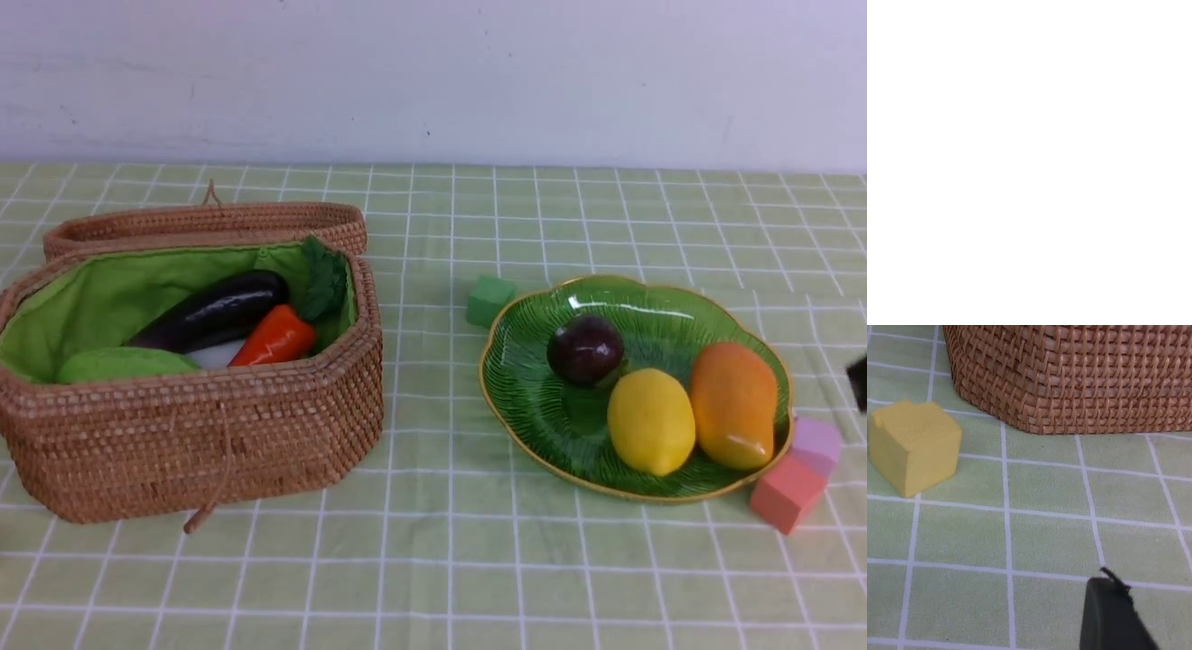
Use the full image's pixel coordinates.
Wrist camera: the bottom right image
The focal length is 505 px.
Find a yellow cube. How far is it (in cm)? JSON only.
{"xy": [914, 446], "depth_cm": 24.7}
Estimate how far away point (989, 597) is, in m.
0.239
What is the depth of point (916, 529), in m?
0.260
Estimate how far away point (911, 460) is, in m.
0.249
